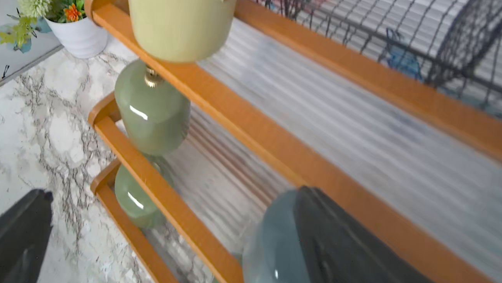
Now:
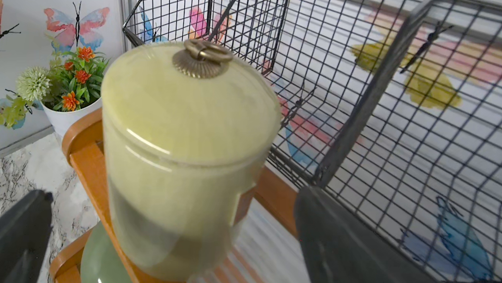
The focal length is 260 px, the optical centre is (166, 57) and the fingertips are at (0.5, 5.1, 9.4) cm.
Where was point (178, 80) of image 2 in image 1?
out of view
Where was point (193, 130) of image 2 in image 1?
out of view
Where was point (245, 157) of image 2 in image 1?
out of view
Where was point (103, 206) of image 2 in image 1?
[128, 34]
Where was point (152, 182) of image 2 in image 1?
out of view
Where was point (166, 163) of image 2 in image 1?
out of view
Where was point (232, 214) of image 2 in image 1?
out of view
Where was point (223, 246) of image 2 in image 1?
[220, 29]
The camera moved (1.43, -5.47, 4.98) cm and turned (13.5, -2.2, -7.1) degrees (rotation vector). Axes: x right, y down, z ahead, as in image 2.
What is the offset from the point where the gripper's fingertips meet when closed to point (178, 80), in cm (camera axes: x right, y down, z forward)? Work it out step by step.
Match in image 1: out of view, so can't triangulate
Depth by eye ≈ 10.6 cm
Right of the camera = (x - centre x) · depth / focal length = (178 - 166) · 10.6 / 260 = 0.5 cm
Down from the camera = (y - centre y) · depth / focal length = (80 - 57) · 10.6 / 260 = 0.9 cm
From the fingertips = (right, down, depth) - fingertips = (0.5, 0.9, 10.6) - (0.5, 5.1, 9.4) = (0.0, -4.2, 1.2) cm
Between the fingers? no
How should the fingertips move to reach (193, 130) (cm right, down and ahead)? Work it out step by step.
Match in image 1: out of view, so can't triangulate
Depth by eye ≈ 9.1 cm
Right of the camera ≈ 0.9 cm
Down from the camera ≈ 2.4 cm
From the fingertips = (right, down, depth) - fingertips = (0.9, 2.4, 9.1) - (0.5, 5.1, 9.4) = (0.4, -2.7, -0.3) cm
Between the fingers? no
